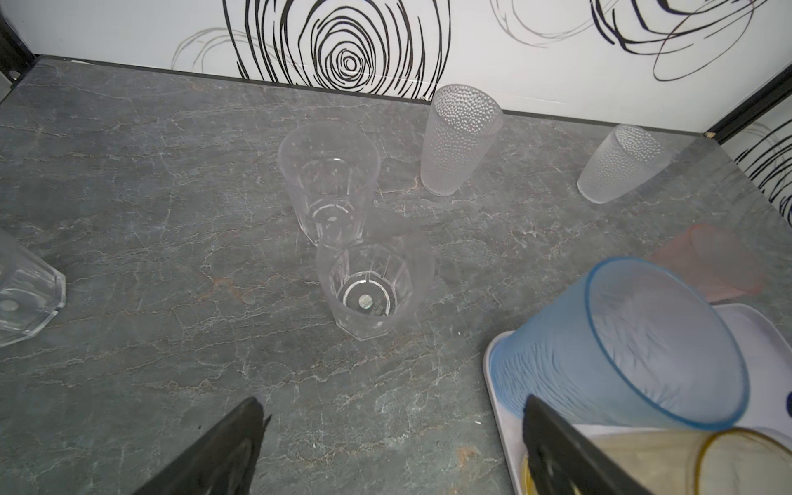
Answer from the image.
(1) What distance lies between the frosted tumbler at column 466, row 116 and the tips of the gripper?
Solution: 29.5 cm.
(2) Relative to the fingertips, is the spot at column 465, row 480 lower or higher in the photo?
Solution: Lower.
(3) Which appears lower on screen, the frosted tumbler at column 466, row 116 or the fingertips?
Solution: The fingertips.
